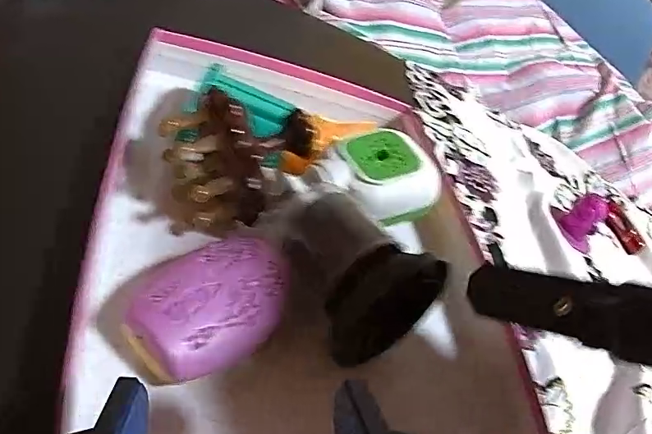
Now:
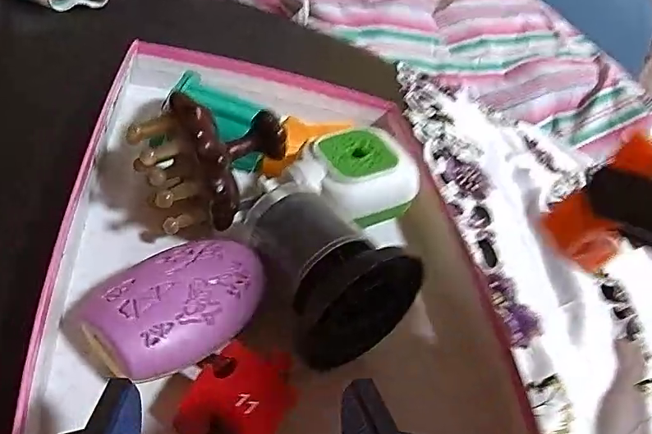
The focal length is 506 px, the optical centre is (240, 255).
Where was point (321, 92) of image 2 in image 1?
[338, 89]
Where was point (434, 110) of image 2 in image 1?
[444, 110]
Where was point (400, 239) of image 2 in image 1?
[416, 240]
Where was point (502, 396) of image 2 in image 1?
[512, 397]
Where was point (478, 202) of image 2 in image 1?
[486, 204]
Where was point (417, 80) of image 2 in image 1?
[425, 79]
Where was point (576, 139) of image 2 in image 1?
[575, 144]
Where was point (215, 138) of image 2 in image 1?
[250, 135]
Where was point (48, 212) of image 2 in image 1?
[78, 202]
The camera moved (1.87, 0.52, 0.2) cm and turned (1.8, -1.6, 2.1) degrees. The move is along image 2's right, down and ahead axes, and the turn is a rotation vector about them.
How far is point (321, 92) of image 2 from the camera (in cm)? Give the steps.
Same point in image 1: (338, 89)
Lens distortion: too large to triangulate
Depth ≈ 32.6 cm
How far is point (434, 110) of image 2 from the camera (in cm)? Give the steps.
Same point in image 1: (444, 110)
Lens distortion: too large to triangulate
Depth ≈ 43.4 cm
